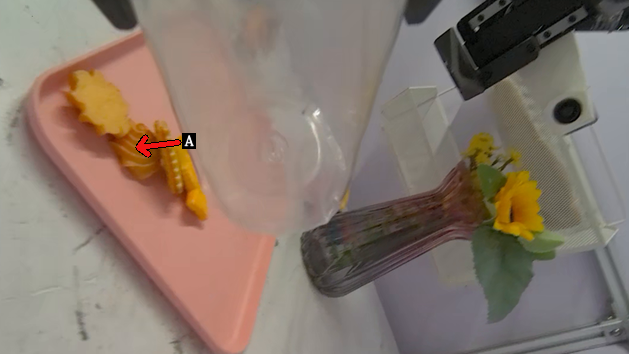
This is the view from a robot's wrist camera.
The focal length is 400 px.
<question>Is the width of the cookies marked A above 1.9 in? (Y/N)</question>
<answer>N</answer>
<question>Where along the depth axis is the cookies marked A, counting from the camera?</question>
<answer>10.8 in</answer>
